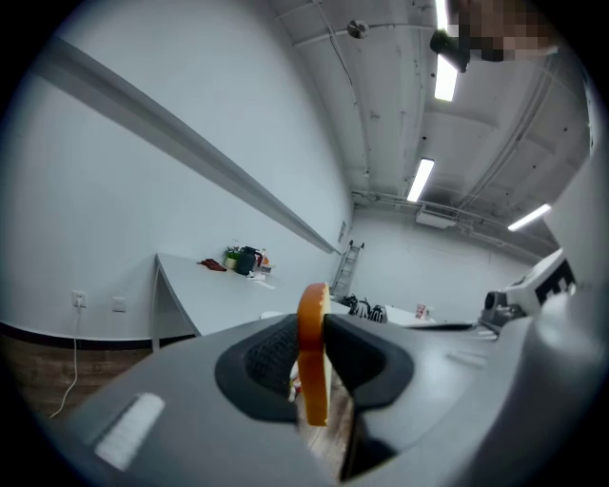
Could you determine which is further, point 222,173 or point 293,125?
point 293,125

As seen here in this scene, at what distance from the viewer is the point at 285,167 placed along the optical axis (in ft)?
4.186

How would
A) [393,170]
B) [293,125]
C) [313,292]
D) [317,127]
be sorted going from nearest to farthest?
1. [313,292]
2. [293,125]
3. [317,127]
4. [393,170]

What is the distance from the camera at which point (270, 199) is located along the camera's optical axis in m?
1.348

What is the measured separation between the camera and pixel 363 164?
8.122 ft

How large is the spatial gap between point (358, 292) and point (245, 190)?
348.7 centimetres

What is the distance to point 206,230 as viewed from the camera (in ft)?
2.981

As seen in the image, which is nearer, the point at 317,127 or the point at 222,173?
the point at 222,173

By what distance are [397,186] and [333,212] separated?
180.6 centimetres

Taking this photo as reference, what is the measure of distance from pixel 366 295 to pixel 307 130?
3650 millimetres

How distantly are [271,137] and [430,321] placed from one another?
2.281 metres

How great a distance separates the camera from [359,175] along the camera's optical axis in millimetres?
2835

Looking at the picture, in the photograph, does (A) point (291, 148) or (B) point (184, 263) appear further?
(A) point (291, 148)

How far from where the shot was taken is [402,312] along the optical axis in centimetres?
126.1

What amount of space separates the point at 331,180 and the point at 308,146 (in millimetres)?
870

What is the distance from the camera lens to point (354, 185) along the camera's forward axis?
3.257 m

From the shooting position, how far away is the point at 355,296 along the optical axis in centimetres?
348.2

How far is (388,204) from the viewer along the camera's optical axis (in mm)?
3552

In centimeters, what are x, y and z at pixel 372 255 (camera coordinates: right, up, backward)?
(178.2, -32.8, -364.5)

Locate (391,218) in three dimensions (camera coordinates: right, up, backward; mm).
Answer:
(2441, 714, -3724)

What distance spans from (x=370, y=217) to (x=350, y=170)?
1.691 m

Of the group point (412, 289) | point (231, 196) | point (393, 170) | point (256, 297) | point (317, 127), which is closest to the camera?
point (256, 297)

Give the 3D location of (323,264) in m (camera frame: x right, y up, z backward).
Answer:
(0.377, -0.485, -3.158)
